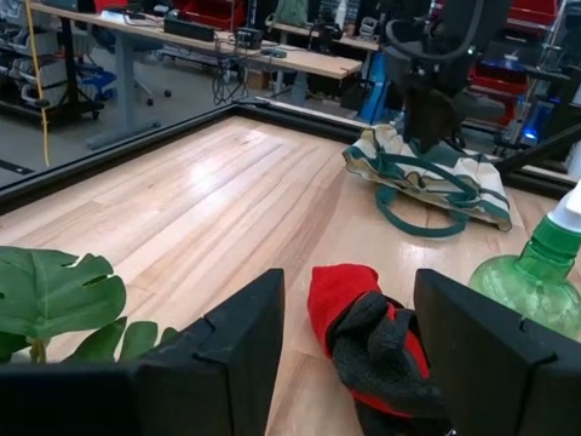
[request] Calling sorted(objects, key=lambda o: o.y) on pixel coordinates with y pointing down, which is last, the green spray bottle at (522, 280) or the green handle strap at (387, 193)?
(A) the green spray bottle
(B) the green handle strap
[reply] A
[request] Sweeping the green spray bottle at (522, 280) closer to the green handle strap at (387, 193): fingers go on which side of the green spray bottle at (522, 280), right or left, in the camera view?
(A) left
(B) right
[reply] B
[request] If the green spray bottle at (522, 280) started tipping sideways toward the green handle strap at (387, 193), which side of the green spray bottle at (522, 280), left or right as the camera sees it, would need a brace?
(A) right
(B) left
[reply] B
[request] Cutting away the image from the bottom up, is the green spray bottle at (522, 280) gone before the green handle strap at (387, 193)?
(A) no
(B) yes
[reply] B
